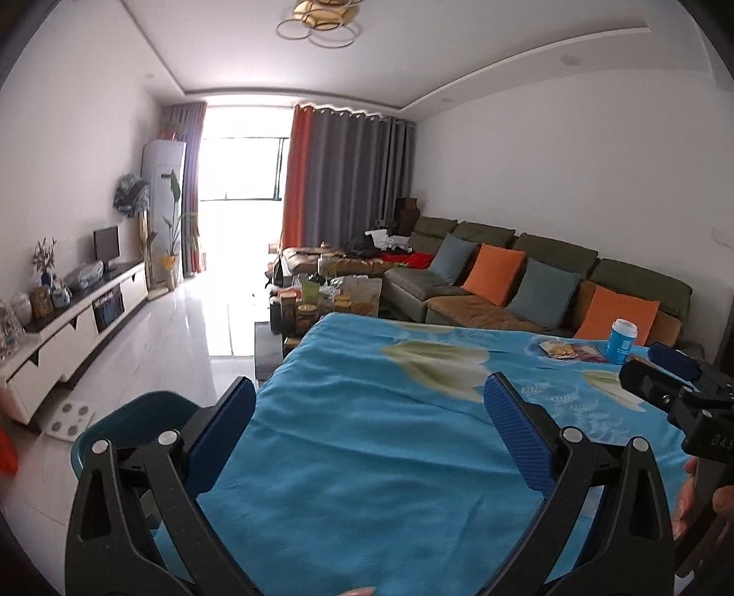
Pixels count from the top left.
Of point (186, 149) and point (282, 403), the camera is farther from point (186, 149).
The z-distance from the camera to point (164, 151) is 2.20 m.
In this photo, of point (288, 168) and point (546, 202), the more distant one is point (288, 168).
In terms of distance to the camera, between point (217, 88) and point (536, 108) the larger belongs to point (217, 88).
